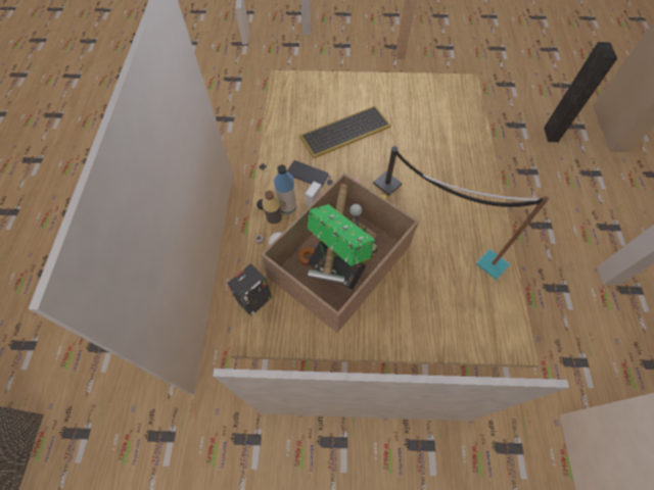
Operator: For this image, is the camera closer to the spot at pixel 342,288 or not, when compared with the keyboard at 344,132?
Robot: yep
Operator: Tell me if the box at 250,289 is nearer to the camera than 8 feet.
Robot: yep
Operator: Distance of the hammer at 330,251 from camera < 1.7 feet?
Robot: nope
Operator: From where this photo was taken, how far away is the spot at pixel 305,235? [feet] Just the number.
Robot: 4.6
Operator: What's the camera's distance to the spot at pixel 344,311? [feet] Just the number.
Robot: 3.9
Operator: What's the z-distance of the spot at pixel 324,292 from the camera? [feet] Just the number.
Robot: 4.5
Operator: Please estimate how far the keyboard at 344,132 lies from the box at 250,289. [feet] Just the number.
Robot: 2.7
